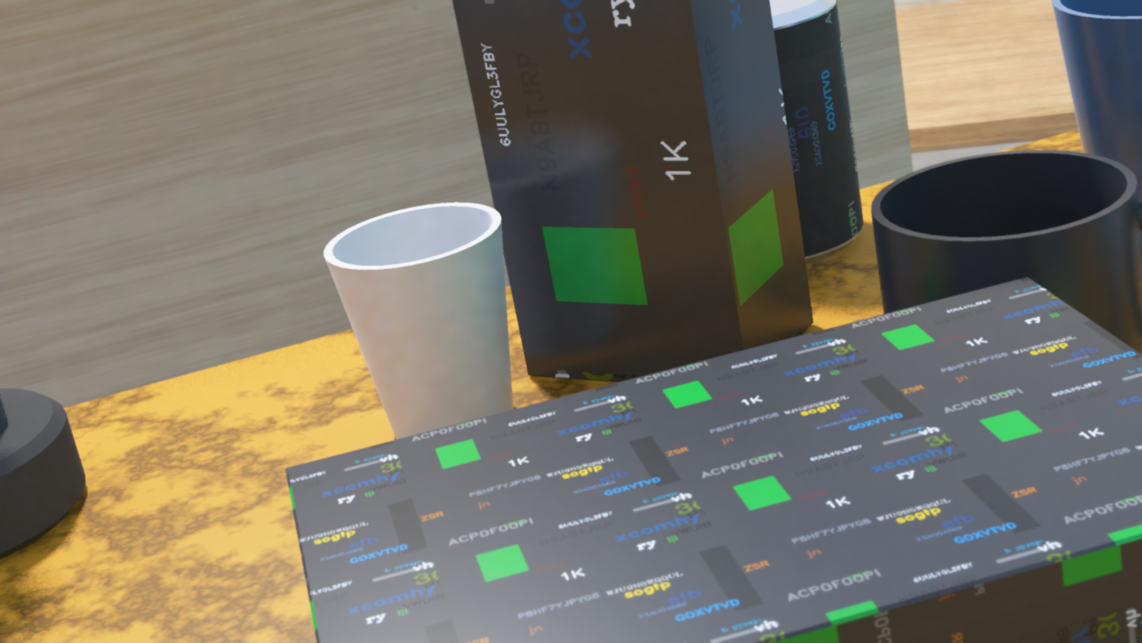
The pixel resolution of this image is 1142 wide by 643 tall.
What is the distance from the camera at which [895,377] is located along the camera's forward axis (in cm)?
49.9

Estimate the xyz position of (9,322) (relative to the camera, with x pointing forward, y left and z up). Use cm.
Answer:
(103.7, 32.3, -0.1)

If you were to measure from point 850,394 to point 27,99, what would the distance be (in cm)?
64.9

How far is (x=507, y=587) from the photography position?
43.0cm

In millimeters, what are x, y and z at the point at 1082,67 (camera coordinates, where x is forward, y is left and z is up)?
(683, -194, 96)

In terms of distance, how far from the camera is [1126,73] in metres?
0.666

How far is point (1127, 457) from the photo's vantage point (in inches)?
17.14

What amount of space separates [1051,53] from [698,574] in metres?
1.355

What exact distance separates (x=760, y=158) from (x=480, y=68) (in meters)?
0.109

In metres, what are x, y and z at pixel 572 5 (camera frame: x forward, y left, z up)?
(0.639, 0.000, 0.112)

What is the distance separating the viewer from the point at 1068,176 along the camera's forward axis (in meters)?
0.626

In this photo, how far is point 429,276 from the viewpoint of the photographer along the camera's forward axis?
2.088 ft

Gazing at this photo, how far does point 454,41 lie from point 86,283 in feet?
0.841

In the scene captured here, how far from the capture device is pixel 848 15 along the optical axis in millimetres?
1131

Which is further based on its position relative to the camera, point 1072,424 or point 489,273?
point 489,273

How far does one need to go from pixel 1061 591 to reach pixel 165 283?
74.6 cm

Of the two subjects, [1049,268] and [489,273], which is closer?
[1049,268]

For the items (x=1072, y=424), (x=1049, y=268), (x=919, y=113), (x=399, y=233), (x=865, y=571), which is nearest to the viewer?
(x=865, y=571)

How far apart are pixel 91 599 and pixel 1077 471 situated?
340 mm

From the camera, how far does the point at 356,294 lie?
647 mm

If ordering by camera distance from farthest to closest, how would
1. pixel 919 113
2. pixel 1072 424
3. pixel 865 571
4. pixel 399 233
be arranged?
1. pixel 919 113
2. pixel 399 233
3. pixel 1072 424
4. pixel 865 571

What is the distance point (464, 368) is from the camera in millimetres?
657
